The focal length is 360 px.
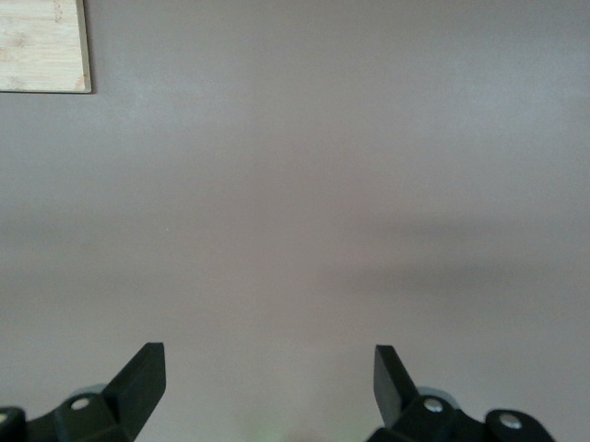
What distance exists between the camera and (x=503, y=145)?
52.8 centimetres

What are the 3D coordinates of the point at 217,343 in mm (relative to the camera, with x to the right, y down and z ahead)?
(-136, 204, 602)

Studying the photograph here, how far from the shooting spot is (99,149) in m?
0.533

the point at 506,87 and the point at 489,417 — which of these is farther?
the point at 506,87

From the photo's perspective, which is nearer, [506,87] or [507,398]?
[506,87]

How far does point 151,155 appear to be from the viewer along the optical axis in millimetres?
534

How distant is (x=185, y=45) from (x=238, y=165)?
0.182 m

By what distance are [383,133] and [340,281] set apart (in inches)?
9.39

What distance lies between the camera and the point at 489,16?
49.1 centimetres

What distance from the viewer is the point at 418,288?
22.77 inches

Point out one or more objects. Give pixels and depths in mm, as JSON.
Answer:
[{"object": "table", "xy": [269, 378], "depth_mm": 616}]

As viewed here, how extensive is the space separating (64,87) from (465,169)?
0.598 metres

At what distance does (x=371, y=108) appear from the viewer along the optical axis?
20.41 inches

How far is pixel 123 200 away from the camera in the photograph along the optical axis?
54.9 centimetres

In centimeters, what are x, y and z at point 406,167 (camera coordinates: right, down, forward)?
(16.4, -8.3, 53.7)

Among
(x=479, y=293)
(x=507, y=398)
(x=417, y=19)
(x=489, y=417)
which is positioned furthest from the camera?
(x=507, y=398)

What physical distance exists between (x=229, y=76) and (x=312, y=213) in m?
0.234

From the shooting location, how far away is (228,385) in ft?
2.034
